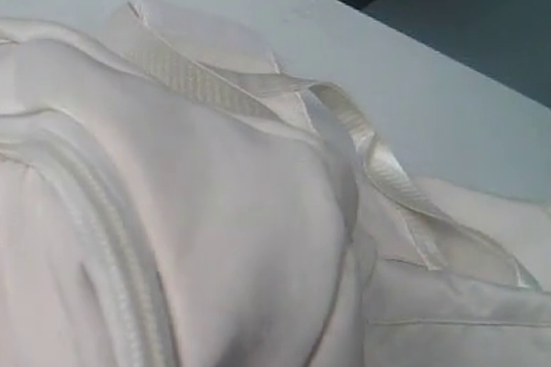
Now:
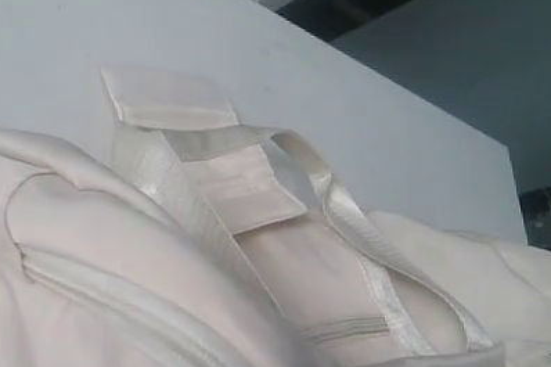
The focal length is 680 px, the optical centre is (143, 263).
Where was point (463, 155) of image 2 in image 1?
[504, 117]
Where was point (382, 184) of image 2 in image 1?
[417, 150]
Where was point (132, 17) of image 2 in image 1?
out of view
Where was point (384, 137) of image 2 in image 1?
[417, 100]
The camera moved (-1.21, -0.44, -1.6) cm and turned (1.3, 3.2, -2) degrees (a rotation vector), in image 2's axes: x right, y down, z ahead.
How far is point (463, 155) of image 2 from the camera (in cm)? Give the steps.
Same point in image 1: (504, 117)
Lens distortion: small
With the camera's turn undone = (504, 117) rotated by (-1.3, -3.2, 2) degrees = (460, 148)
Parallax in y = 148 - 155 = -7 px, too small to triangulate
Depth by eye ~ 78.2 cm
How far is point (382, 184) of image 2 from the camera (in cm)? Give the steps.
Same point in image 1: (417, 150)
Lens distortion: small
With the camera's turn undone = (417, 150) rotated by (-1.3, -3.2, 2) degrees = (376, 177)
Parallax in y = 177 - 184 = -7 px, too small to triangulate
Depth by eye ~ 62.1 cm
